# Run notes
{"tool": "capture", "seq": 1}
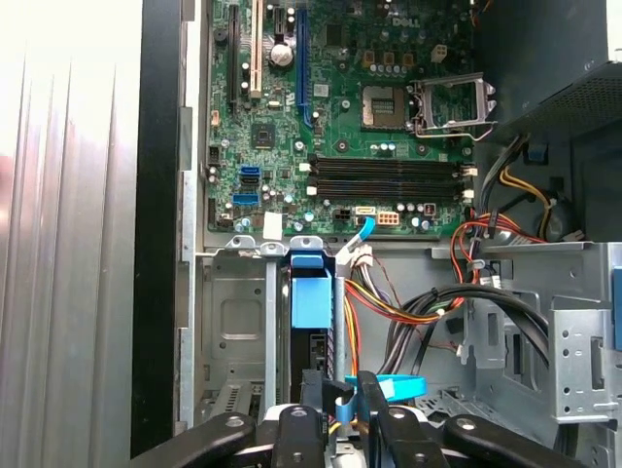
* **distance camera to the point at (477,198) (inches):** 14.7
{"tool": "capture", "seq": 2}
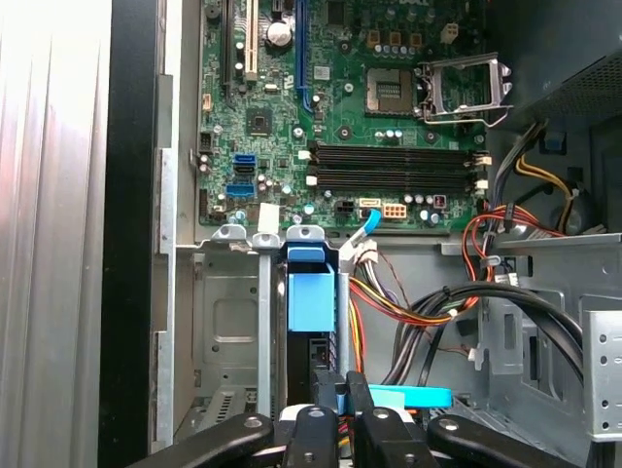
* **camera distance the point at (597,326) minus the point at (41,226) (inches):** -5.5
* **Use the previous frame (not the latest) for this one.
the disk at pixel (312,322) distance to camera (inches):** 8.0
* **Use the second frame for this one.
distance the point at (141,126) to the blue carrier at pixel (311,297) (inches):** 4.0
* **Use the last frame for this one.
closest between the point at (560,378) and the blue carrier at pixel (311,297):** blue carrier at pixel (311,297)
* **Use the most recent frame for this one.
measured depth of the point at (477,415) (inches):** 11.7
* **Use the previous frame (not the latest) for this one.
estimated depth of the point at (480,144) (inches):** 15.1
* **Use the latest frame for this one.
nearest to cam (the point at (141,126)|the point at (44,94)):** point at (141,126)
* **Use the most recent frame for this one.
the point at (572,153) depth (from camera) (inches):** 14.2
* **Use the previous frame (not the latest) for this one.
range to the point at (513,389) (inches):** 12.0
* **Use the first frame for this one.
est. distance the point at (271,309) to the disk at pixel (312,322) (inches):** 0.9
